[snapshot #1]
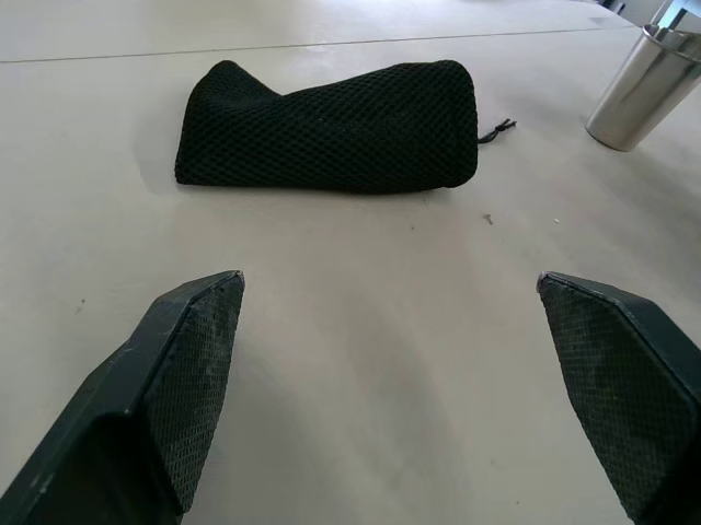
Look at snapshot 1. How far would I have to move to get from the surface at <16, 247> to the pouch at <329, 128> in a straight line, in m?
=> about 0.134 meters
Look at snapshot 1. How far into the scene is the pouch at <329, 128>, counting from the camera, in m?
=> about 0.204 meters
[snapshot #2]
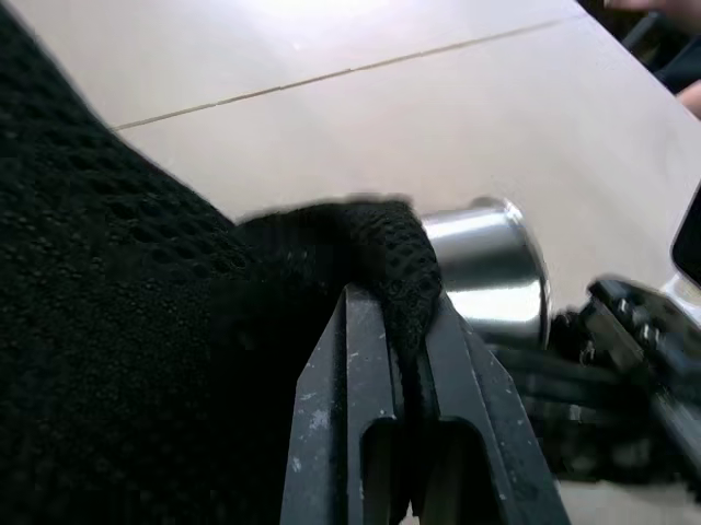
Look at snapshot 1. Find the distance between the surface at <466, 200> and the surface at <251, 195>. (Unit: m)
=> about 0.116 meters
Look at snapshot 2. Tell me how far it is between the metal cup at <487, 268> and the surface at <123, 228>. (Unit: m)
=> about 0.085 meters
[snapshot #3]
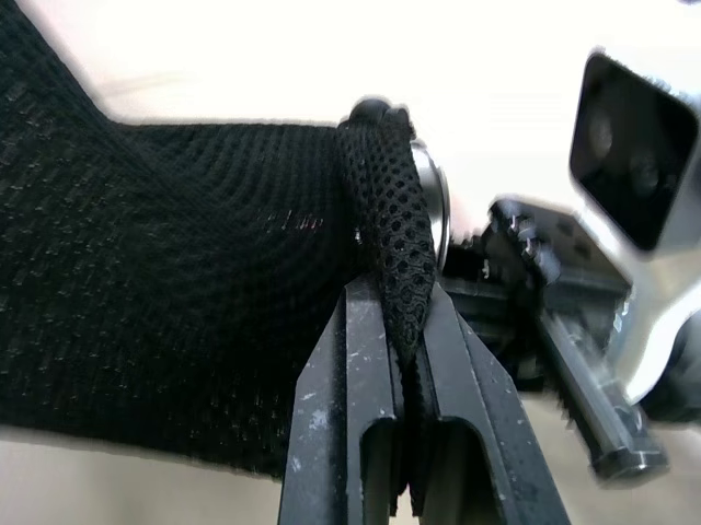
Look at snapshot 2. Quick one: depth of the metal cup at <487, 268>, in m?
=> about 0.113 meters
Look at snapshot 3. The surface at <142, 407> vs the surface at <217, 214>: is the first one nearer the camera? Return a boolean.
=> true
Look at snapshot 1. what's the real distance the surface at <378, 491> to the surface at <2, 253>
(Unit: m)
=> about 0.147 meters
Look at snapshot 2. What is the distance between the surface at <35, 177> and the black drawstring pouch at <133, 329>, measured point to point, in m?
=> about 0.039 meters
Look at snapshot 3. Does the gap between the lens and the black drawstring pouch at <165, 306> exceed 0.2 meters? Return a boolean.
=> false
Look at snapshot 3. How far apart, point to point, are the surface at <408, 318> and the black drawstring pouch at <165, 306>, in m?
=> about 0.050 meters
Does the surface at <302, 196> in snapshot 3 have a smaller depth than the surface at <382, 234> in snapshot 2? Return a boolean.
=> false
